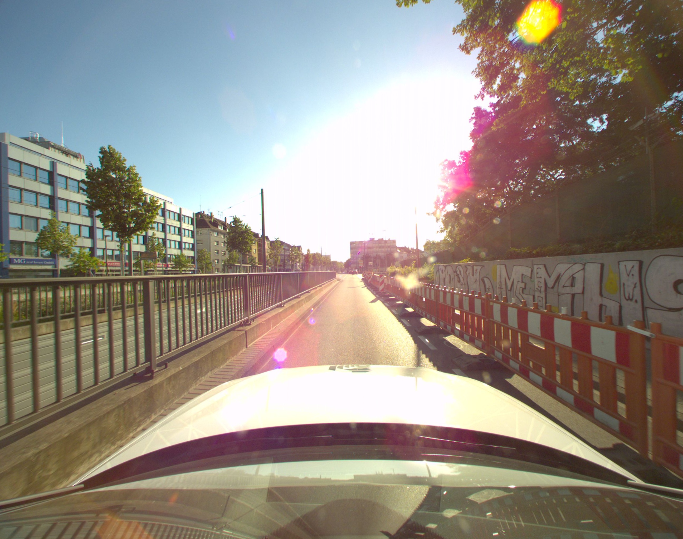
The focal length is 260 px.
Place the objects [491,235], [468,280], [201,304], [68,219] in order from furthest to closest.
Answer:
[68,219], [491,235], [468,280], [201,304]

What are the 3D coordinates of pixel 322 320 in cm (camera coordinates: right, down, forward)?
(-71, 157, 767)

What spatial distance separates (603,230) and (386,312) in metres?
6.33

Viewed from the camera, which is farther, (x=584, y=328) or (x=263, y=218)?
(x=263, y=218)

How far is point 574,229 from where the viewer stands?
7.51 m

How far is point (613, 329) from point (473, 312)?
7.91 ft

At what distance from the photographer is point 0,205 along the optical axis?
3021cm

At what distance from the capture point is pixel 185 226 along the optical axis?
6327 cm

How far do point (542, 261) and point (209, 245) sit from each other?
81393 millimetres

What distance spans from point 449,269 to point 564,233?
501 centimetres

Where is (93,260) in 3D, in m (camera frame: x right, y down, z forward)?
(-35.41, -0.98, 35.76)

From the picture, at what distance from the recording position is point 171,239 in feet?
191

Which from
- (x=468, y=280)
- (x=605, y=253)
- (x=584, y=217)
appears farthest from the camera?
(x=468, y=280)

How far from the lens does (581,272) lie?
17.6 ft

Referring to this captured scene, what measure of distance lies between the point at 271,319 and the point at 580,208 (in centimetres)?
896

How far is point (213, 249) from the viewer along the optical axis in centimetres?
7610

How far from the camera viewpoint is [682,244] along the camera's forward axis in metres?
3.84

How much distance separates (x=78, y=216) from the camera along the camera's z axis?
38.5 metres

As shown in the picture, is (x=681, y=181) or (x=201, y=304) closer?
(x=201, y=304)

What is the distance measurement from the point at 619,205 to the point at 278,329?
8767mm

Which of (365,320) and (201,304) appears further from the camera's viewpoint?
(365,320)

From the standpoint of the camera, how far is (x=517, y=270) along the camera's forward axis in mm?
7423

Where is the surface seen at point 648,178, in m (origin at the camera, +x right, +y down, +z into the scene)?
(6.66, -1.96, 5.63)
